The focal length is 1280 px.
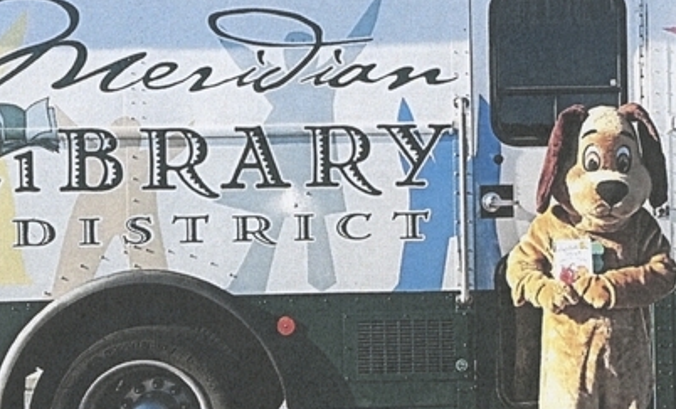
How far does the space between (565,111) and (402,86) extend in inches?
30.0

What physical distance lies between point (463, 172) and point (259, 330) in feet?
3.72

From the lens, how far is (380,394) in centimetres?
572

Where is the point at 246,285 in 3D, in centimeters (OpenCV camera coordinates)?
(-40, 36, 568)

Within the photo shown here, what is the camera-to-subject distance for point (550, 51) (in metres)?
5.69

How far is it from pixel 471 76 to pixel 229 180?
116 centimetres

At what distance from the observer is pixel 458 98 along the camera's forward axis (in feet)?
18.6

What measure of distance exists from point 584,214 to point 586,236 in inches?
3.6

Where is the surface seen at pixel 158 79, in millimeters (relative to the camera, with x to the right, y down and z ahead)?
(-785, -546, 5703)

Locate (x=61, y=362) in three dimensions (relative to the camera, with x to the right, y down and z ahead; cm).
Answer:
(-122, 70, 573)

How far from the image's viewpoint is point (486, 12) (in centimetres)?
568

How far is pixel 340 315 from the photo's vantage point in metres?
5.68

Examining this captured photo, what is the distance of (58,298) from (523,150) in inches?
84.1

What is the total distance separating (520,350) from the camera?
18.4 feet

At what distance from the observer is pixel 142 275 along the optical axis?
562 centimetres

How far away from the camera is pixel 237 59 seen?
225 inches

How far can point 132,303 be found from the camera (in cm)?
572

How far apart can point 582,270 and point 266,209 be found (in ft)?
4.69
